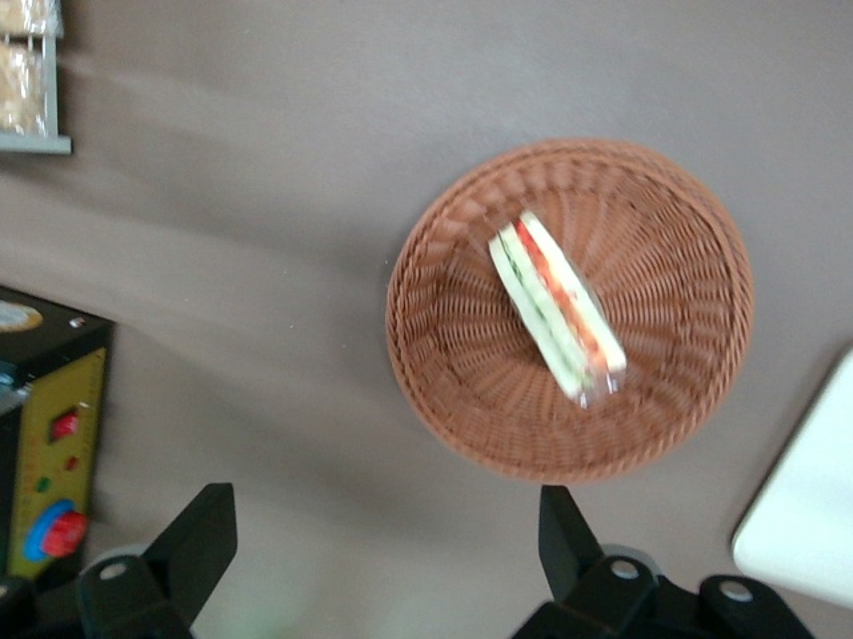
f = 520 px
Operator: To drag the sandwich toward the middle of the image, which side of it do you hold, right or left?
Robot: left
Operator: Which vertical line of a 3x3 composition grid lies farther from the sandwich: right or left?
Robot: left
